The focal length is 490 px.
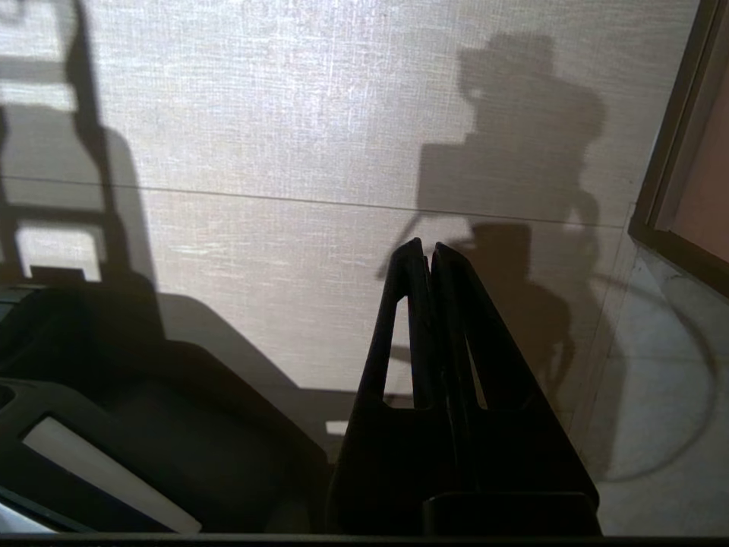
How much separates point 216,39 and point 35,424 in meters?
0.29

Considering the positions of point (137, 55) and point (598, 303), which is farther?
point (598, 303)

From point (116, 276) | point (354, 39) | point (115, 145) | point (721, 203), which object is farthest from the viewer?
point (116, 276)

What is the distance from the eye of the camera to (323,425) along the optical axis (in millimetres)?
520

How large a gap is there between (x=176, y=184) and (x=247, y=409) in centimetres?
23.6

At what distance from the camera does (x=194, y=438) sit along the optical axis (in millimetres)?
446

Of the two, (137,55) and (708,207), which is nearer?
(708,207)

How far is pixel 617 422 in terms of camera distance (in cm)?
49.3

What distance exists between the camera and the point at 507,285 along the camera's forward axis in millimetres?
443

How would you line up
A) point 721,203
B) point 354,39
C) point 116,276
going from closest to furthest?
1. point 721,203
2. point 354,39
3. point 116,276

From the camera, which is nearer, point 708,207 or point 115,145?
point 708,207

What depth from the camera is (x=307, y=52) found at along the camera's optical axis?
0.39 meters

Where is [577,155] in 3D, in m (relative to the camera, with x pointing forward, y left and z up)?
(0.396, -0.176, 0.097)

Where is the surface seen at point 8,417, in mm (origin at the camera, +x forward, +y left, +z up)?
(282, 195, -79)

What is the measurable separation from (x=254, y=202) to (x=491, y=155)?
20.5 cm

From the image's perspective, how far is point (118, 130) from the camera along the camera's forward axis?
0.42 metres

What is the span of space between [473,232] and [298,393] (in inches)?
9.45

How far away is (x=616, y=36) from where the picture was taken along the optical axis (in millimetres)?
362

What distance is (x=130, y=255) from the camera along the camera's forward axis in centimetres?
46.3

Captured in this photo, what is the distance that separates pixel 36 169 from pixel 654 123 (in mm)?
517

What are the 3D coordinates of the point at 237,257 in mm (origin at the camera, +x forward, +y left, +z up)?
(455, 113, 15)

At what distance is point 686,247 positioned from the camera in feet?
1.14

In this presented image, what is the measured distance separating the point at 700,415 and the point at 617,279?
0.19 m
